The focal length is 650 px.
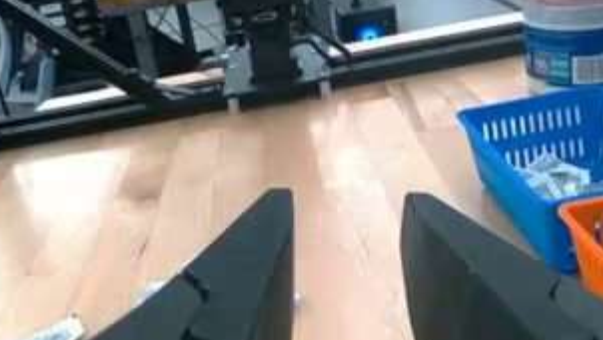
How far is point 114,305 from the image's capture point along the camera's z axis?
44.3 cm

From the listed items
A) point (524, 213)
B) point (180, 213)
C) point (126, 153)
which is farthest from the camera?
point (126, 153)

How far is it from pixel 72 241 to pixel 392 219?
0.260m

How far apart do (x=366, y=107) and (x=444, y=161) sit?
0.166 metres

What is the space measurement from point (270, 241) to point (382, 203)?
1.436ft

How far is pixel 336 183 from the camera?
1.827 ft

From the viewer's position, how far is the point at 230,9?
69.5 cm

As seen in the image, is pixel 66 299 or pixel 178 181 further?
pixel 178 181

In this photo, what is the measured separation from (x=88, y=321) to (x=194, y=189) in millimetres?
185

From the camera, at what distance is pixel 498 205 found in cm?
48.1

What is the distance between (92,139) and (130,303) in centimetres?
34.9

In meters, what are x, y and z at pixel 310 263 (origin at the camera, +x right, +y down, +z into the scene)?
(0.006, 0.064, 0.457)

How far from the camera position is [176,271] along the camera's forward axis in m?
0.472

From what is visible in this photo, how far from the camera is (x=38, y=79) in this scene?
796 millimetres

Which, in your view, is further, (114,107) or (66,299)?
(114,107)

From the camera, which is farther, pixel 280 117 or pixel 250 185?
pixel 280 117

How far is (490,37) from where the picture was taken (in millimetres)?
767

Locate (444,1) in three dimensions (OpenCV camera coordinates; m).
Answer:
(0.725, -0.859, 3.256)

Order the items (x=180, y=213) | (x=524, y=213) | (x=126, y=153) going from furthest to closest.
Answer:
(x=126, y=153) > (x=180, y=213) > (x=524, y=213)

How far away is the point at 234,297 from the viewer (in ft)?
0.227

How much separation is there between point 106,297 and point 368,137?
0.296 m

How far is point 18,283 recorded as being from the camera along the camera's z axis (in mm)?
486

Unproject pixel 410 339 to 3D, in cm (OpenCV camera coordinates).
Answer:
(6.1, 9.4, 37.2)
